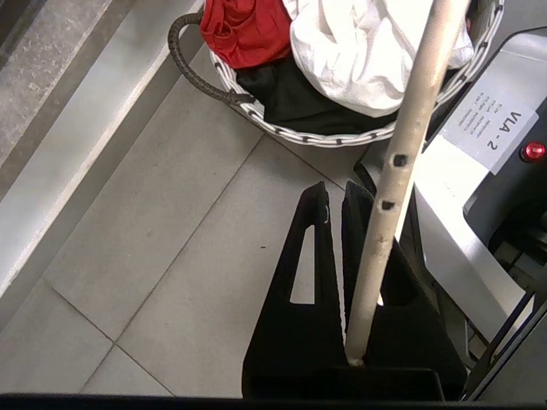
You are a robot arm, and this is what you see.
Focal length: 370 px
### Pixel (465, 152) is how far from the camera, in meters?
From where the picture was taken, pixel (465, 152) is about 0.499 m away.

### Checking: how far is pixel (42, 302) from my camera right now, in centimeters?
The distance from the camera to pixel (42, 302) is 91.9 cm.

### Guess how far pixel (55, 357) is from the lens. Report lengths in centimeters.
Along the camera's viewing axis, pixel (55, 357) is 91.5 cm out.

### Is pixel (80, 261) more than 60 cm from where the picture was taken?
yes

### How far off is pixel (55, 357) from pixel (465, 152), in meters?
The distance of pixel (465, 152) from pixel (55, 357) is about 0.989 m.

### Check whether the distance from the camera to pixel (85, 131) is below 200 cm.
yes

